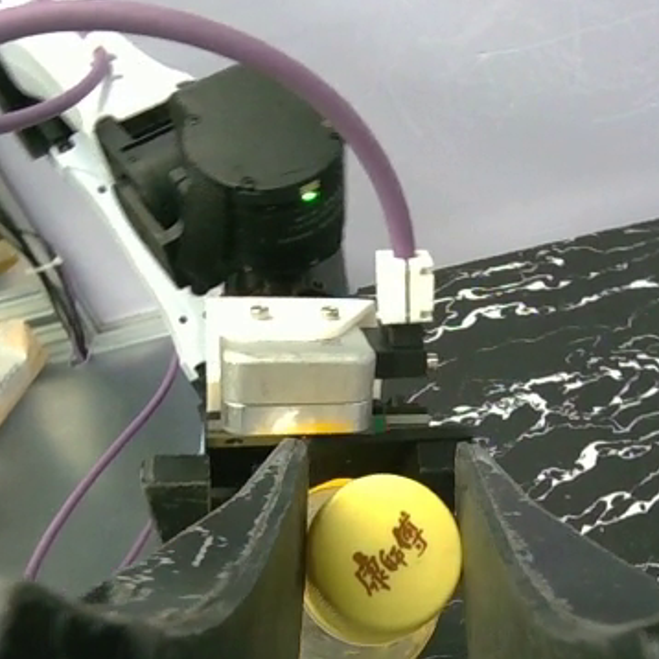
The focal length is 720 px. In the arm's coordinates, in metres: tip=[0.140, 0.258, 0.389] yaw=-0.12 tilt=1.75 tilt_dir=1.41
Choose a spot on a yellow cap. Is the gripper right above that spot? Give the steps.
Yellow cap: pixel (383, 540)
Where the gripper would land: below the image
Error right in the image: about 0.000 m
Error up in the image: about -0.021 m (measured parallel to the ground, though from here the point appears above the landing spot)
Image right, in the arm's axes = (cos(yaw), sin(yaw)) = (cos(-0.12), sin(-0.12)) = (0.993, -0.120)
Image up, in the arm's axes = (-sin(yaw), cos(yaw)) = (0.120, 0.993)
Move = error right * image right + error up * image up = 0.000 * (0.993, -0.120) + (-0.021) * (0.120, 0.993) = (-0.003, -0.021) m
Target = tip + move = (0.140, 0.258) + (-0.003, -0.021) = (0.137, 0.237) m
Length of the move = sqrt((-0.003)^2 + (-0.021)^2) = 0.021 m
Lined up (within 0.02 m)? 0.021 >= 0.02, so no
